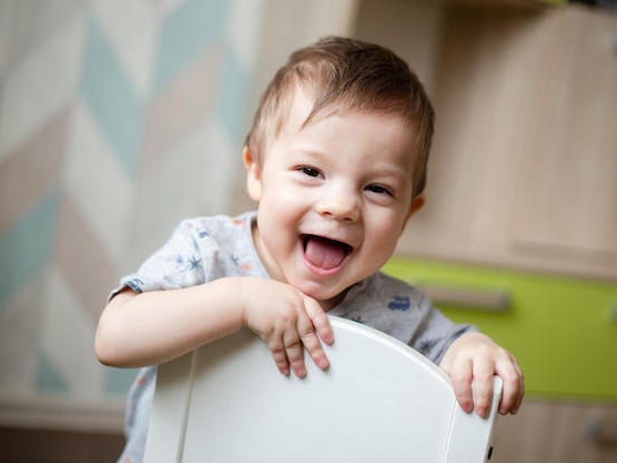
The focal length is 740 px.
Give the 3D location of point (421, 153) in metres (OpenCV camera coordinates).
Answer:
(0.11, -0.08, 0.75)

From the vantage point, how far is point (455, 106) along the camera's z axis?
1.87 m

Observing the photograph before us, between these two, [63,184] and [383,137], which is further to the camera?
[63,184]

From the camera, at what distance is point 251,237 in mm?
837

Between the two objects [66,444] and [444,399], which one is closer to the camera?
[444,399]

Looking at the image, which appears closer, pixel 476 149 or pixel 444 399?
pixel 444 399

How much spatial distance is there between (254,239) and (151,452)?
11.9 inches

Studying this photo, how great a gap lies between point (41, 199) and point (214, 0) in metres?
0.62

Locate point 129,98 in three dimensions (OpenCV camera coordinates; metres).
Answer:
(-0.42, -0.31, 1.73)

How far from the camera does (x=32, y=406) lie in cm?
173

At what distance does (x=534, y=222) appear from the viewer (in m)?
1.64

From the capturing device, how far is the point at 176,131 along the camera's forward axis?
1.78 metres

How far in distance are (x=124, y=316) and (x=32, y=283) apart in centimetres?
120

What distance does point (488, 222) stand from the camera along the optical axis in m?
1.74

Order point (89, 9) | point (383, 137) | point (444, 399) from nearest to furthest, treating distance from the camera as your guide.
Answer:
point (444, 399) → point (383, 137) → point (89, 9)

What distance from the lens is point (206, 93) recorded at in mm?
1785

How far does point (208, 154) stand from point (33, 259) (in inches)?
18.7

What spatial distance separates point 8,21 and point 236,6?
1.67 ft

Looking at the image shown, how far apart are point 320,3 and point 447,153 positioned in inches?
24.2

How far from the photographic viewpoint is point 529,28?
164cm

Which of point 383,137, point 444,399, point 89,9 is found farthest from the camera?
point 89,9

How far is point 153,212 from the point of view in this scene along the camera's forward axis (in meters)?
1.79

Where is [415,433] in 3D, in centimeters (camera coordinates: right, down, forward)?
(8, 16, 56)
